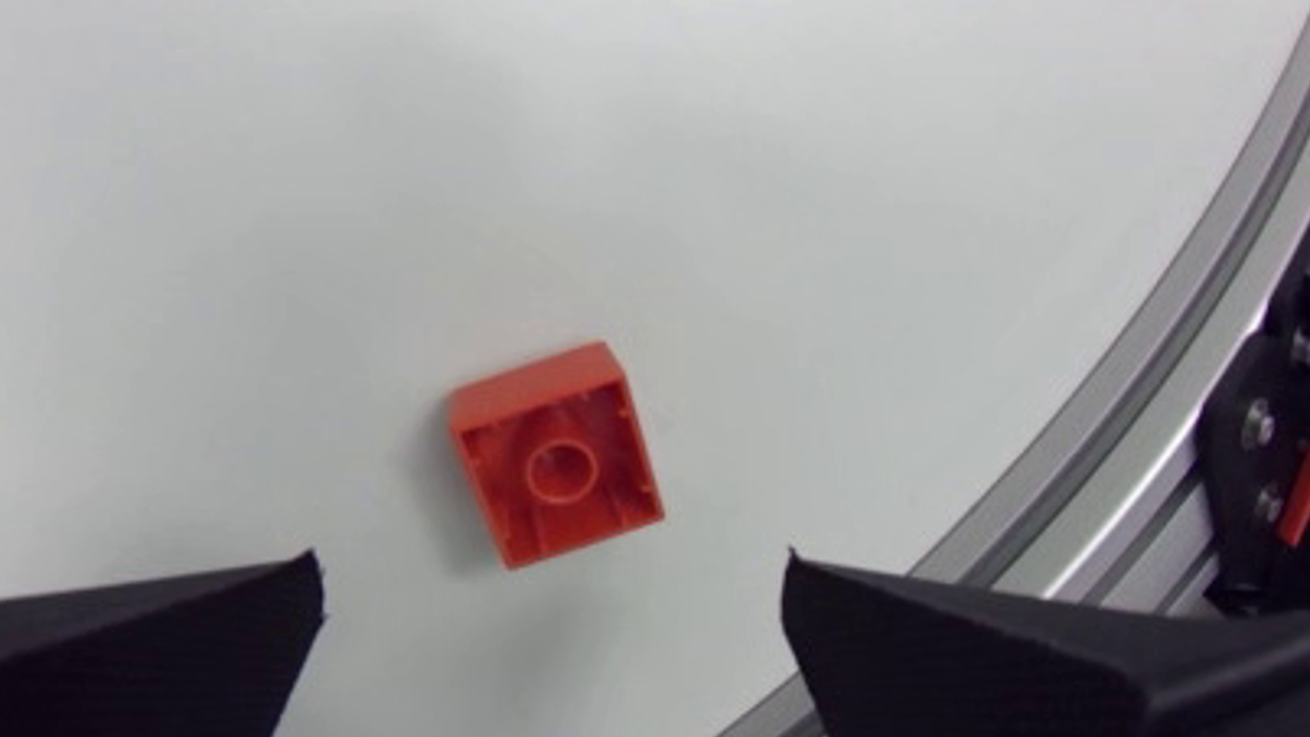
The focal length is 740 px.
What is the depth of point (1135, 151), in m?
0.145
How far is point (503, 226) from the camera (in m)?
0.138
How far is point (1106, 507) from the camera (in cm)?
13.9
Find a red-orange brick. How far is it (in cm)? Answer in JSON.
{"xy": [558, 458], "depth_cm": 13.9}
